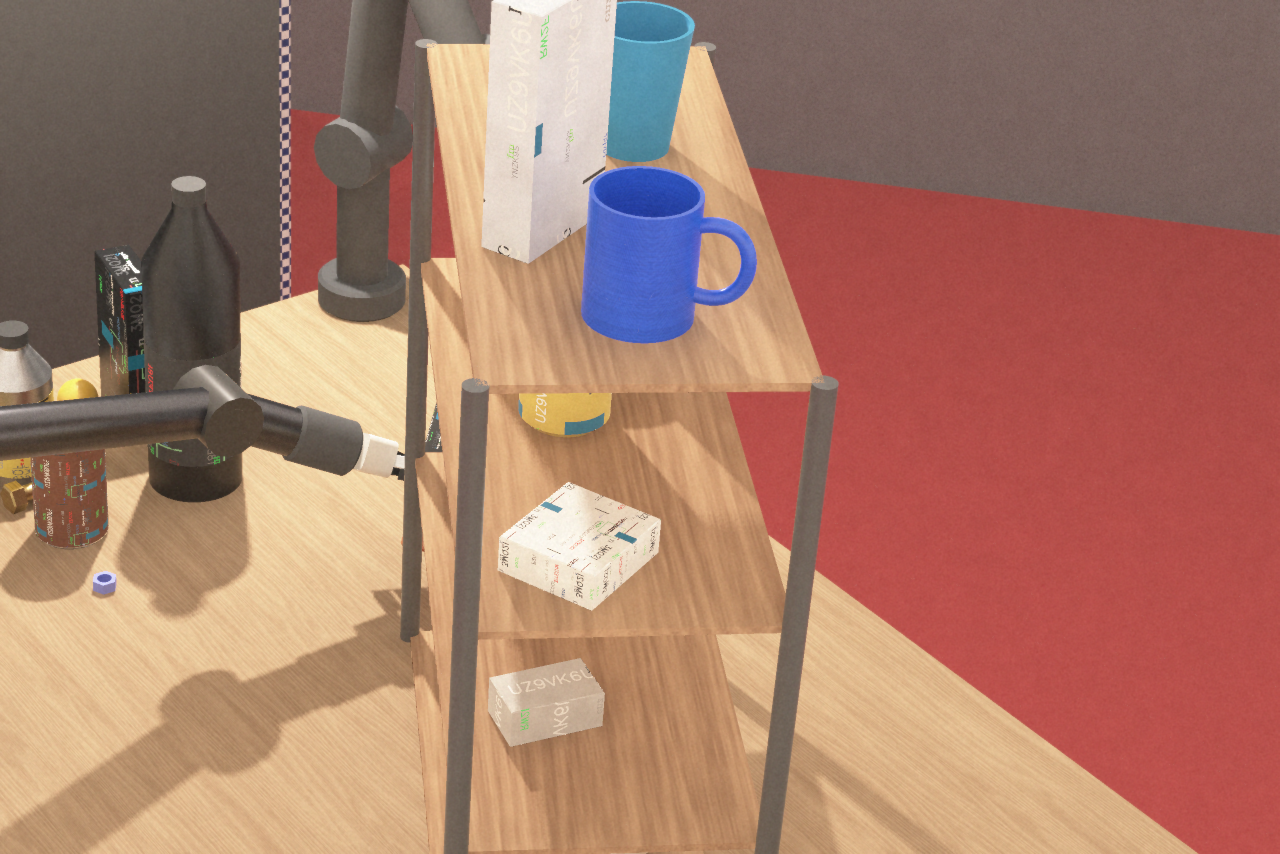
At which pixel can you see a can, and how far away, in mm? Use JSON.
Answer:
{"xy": [70, 498], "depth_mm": 2353}

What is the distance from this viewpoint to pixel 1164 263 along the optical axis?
478.6 cm

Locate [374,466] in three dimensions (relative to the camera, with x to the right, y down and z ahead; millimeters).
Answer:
(-229, 34, 2271)

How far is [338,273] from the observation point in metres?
2.77

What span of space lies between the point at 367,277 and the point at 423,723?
0.70m

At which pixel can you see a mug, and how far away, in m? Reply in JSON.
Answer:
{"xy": [651, 255], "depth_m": 1.618}

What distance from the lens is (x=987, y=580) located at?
389.6cm

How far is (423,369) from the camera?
2159 millimetres

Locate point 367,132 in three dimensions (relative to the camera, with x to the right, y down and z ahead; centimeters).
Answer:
(-27.5, -29.8, 266.2)

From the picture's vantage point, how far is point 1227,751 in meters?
3.59

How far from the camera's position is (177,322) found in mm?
2361

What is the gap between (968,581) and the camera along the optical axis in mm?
3890

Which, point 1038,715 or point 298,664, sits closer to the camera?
point 298,664

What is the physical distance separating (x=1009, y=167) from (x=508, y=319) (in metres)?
3.37

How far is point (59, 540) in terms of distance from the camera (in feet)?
7.80

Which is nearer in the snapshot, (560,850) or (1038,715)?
(560,850)

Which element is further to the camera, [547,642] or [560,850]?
[547,642]

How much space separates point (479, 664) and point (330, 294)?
0.87 metres

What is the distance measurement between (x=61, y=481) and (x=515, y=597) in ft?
2.47
